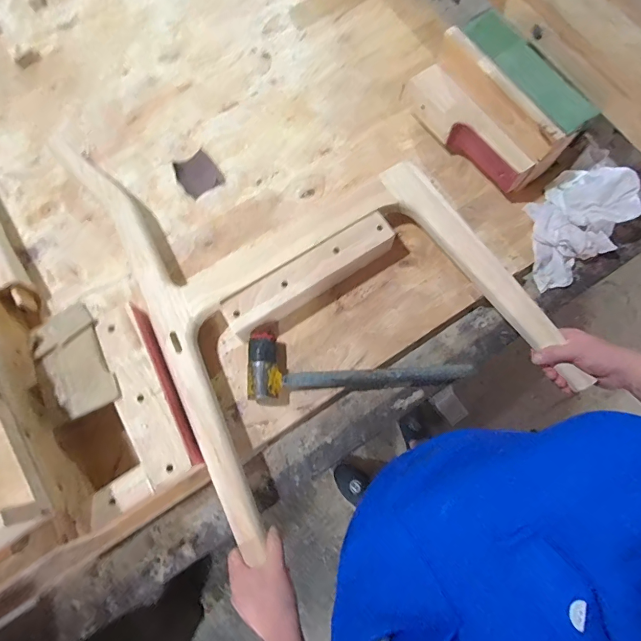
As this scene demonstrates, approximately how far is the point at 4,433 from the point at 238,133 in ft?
1.922

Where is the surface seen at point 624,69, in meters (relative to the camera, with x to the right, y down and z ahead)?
(0.426, -0.352, 0.568)

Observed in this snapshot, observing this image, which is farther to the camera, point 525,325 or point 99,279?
point 99,279

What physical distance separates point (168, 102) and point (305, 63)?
0.268 meters

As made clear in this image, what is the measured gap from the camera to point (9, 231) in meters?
0.694

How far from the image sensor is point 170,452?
20.70 inches

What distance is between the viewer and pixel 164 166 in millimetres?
707

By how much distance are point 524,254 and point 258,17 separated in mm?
682

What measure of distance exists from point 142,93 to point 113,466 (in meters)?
0.670

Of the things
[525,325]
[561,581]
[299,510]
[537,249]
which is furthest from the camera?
[299,510]

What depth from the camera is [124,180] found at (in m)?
0.718

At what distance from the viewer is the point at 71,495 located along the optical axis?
19.99 inches

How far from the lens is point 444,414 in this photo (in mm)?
1301

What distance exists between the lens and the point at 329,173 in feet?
2.336

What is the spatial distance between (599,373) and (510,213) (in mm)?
291

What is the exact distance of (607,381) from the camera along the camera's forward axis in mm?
539

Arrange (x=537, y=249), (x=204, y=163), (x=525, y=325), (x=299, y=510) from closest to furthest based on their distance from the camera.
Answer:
1. (x=525, y=325)
2. (x=537, y=249)
3. (x=204, y=163)
4. (x=299, y=510)

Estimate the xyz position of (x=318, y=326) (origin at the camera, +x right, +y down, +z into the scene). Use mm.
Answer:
(-4, 10, 640)

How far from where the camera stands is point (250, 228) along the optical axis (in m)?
0.689

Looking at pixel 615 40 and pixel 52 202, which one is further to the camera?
pixel 52 202

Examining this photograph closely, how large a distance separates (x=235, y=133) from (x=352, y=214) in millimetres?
285

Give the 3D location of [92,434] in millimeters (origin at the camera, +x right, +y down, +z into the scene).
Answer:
(-341, 171, 606)
